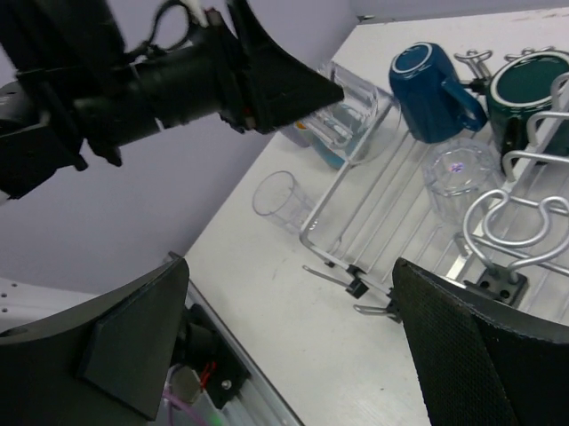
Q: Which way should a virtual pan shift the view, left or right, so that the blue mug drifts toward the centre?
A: right
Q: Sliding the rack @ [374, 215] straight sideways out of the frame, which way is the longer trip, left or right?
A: left
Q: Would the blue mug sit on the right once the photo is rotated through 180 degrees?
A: no
